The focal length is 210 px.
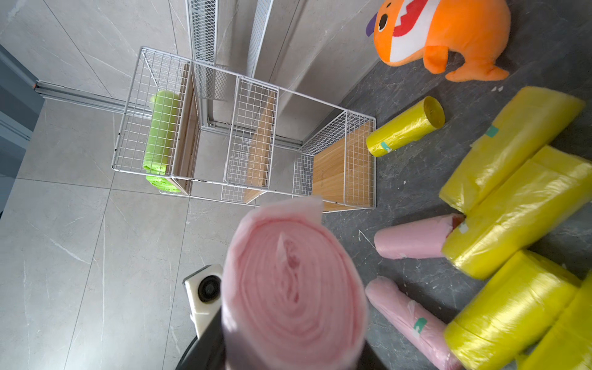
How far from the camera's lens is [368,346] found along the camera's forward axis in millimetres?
64

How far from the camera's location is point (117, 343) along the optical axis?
0.623 meters

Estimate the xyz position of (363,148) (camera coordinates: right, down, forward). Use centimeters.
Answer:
(17.8, -7.9, 46.7)

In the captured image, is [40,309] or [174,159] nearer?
[174,159]

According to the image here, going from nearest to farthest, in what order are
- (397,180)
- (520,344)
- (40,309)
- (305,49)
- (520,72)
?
1. (520,344)
2. (520,72)
3. (397,180)
4. (305,49)
5. (40,309)

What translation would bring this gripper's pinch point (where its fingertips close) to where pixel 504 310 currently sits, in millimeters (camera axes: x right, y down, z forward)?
(221, 67, 113)

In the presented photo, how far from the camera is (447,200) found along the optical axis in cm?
26.9

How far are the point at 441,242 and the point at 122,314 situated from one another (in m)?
0.856

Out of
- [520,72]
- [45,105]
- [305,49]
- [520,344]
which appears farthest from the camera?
[45,105]

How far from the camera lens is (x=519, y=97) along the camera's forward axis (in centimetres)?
21.8

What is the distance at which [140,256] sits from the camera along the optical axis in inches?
27.11

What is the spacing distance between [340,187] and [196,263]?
0.557 m

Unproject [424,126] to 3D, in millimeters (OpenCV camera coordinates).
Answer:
(220, -86, 327)

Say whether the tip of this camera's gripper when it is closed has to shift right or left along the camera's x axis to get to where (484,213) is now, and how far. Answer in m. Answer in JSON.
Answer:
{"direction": "right", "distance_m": 0.221}

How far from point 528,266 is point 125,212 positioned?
36.39 inches

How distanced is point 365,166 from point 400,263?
0.640 ft

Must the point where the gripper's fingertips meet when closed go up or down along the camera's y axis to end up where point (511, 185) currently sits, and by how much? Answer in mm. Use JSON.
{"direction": "up", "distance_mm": 50}

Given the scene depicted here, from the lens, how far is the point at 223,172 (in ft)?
2.763

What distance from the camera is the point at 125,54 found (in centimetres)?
55.5

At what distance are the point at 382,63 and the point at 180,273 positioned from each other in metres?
0.837

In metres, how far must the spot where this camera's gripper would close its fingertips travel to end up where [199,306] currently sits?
0.111

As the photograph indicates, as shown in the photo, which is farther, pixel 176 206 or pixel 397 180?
pixel 176 206

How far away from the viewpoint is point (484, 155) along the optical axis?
236mm

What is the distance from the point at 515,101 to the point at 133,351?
3.237 feet

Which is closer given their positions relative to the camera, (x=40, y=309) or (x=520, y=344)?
(x=520, y=344)

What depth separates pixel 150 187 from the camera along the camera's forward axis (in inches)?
29.24

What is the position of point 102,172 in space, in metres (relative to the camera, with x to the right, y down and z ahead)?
(-0.624, -0.043, 0.707)
